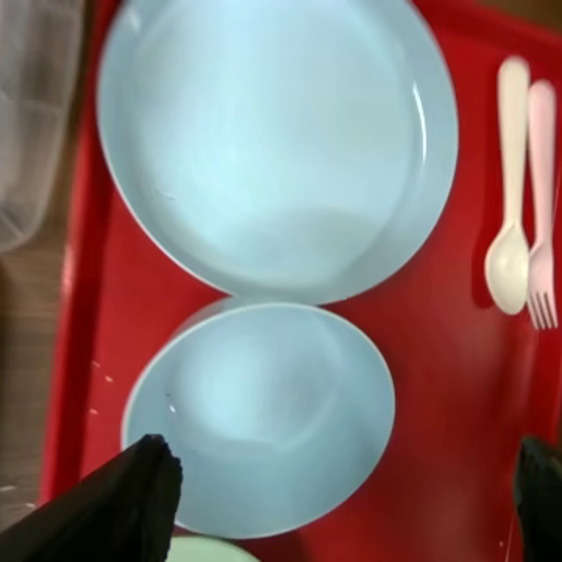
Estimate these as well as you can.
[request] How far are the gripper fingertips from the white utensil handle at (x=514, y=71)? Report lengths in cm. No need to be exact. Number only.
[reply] 29
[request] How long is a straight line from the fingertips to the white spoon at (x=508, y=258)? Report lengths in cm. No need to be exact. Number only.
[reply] 25
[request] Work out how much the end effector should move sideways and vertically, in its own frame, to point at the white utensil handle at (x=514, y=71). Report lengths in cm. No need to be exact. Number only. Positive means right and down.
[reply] [10, -5]
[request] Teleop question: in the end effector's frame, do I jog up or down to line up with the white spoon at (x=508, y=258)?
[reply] down
